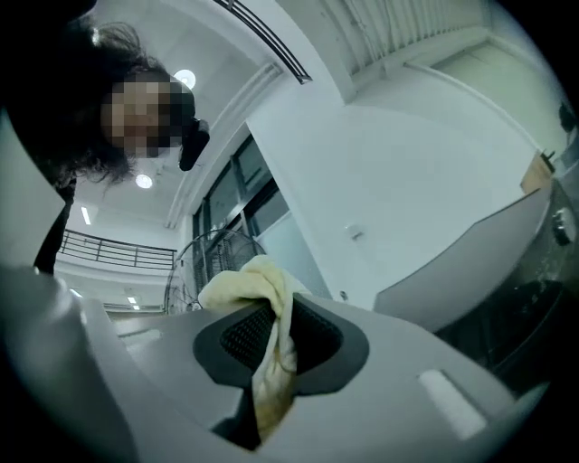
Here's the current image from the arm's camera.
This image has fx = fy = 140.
By my estimate, the point at 215,182 is 3500 millimeters from the camera.
From the viewpoint of this photo, the point at 322,218 is 1069 millimeters away.
From the lens, the point at 373,224 is about 828 millimeters away.
